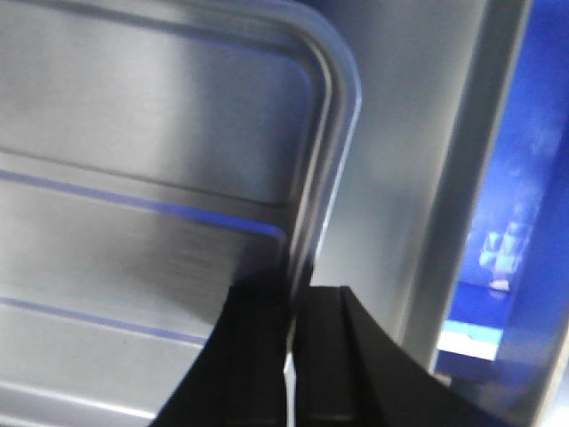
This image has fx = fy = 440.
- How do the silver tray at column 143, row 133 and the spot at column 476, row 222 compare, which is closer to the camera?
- The silver tray at column 143, row 133.
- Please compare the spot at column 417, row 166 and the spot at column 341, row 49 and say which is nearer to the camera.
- The spot at column 341, row 49.
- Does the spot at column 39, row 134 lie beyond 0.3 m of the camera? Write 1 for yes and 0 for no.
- 0
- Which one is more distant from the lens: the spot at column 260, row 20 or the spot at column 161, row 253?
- The spot at column 161, row 253.
